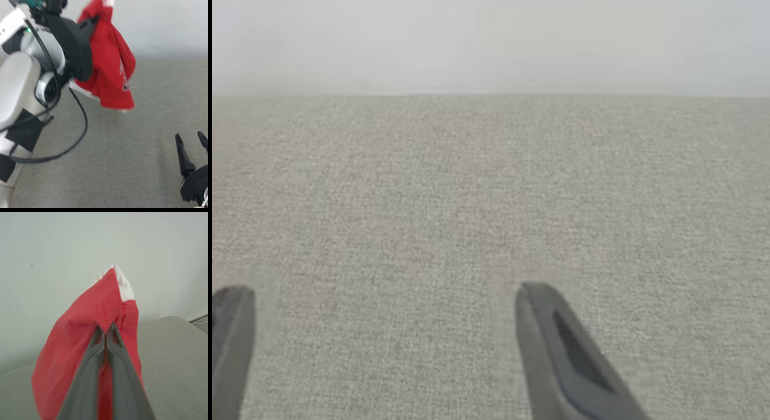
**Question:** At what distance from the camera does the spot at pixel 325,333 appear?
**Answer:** About 242 mm from the camera.

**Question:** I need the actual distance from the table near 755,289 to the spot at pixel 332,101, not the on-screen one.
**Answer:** Somewhere around 270 mm.

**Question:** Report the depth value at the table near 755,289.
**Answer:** Close to 270 mm.

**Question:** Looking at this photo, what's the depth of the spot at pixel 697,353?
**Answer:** It's about 243 mm away.

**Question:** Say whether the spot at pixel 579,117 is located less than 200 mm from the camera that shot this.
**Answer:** No

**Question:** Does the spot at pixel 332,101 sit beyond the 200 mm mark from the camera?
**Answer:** Yes

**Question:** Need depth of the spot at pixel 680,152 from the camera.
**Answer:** That's 352 mm.

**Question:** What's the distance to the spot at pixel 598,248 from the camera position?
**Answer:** The depth is 285 mm.

